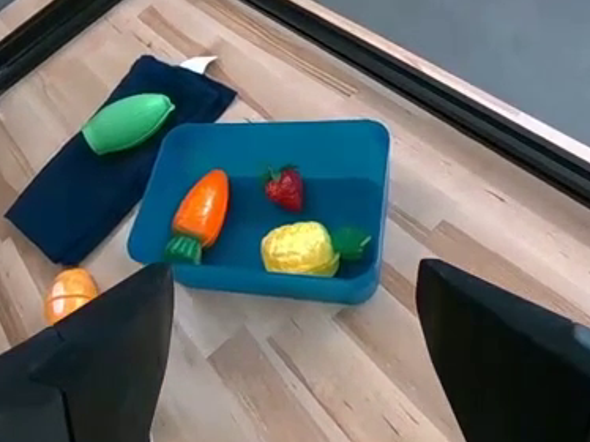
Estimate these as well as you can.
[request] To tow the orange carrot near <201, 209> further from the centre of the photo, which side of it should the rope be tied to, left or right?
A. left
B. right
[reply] A. left
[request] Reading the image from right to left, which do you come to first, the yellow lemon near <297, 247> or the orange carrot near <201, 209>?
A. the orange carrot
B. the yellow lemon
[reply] B. the yellow lemon
